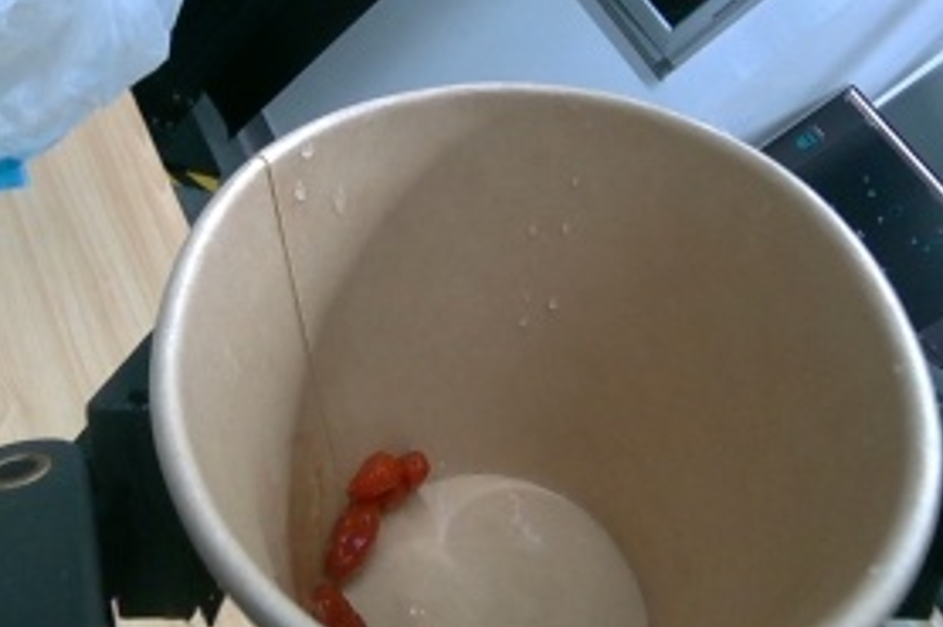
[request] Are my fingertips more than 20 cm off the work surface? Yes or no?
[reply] Yes.
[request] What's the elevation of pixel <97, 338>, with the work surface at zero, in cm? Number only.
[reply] 0.0
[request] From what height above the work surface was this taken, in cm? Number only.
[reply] 33.7
